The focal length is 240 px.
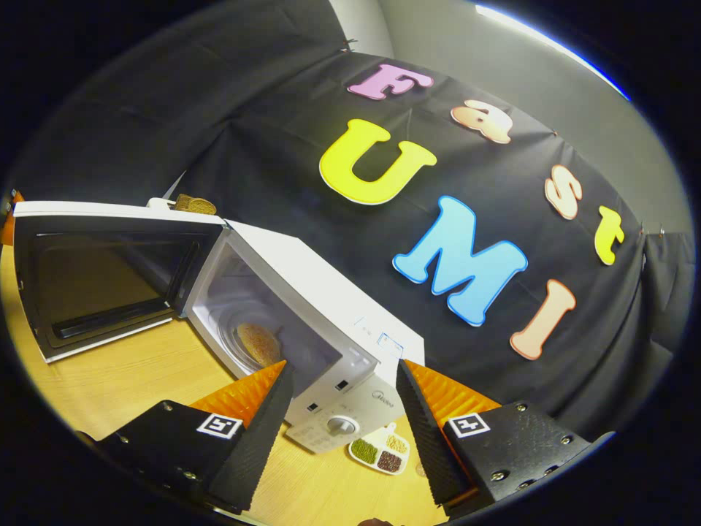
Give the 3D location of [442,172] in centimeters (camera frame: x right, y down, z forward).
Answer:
(28.0, -31.5, 62.2)

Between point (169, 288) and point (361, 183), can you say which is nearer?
point (169, 288)

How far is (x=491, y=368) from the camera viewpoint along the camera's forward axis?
21.55 inches

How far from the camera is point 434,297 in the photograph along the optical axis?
61.7 cm

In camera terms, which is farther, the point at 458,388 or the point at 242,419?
the point at 458,388

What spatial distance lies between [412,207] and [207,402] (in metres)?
0.670

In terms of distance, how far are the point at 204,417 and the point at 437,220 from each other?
0.673 m

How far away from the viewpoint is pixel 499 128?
572 millimetres

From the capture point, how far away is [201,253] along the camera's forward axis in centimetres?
33.3

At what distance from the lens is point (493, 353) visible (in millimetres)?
553

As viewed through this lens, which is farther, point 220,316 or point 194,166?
point 194,166

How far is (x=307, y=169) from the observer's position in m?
0.720

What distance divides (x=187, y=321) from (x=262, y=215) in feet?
1.633

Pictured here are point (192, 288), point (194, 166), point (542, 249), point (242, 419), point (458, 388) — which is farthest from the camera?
point (194, 166)

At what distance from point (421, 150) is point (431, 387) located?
2.406 feet

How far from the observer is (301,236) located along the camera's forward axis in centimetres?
72.1

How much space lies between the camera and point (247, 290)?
0.503 m

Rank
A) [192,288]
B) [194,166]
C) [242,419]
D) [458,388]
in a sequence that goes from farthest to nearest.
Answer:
[194,166]
[192,288]
[458,388]
[242,419]

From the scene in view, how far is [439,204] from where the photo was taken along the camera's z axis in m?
0.622

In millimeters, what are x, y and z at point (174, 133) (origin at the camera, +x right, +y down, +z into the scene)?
(-737, -633, 619)

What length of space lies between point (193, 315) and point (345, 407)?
34.4 cm

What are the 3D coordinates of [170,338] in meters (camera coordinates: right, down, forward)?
(-0.333, 0.157, 0.314)

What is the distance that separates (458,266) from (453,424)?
60.3cm
